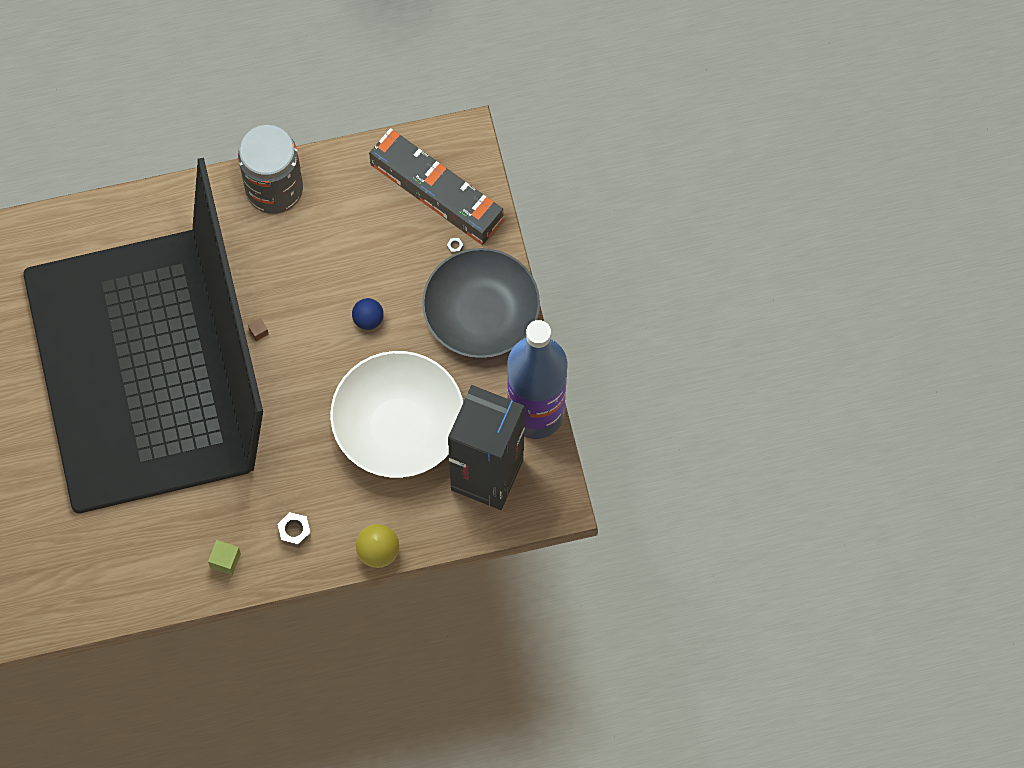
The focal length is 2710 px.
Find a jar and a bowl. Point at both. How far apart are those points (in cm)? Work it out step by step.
Jar: at (270, 169), depth ≈ 358.5 cm
Bowl: at (395, 413), depth ≈ 360.5 cm
Difference in the image plane ≈ 36.2 cm
Depth difference = 360.5 - 358.5 = 2.0 cm
Distance = sqrt(difference in the image plane^2 + depth difference^2) = sqrt(36.2^2 + 2.0^2) = 36.3 cm
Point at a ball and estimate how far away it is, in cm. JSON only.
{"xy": [367, 314], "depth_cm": 361.2}
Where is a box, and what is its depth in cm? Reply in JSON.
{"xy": [486, 447], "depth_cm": 336.1}
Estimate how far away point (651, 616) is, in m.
4.21
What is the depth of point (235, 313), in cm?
341.3
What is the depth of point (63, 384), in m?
3.61
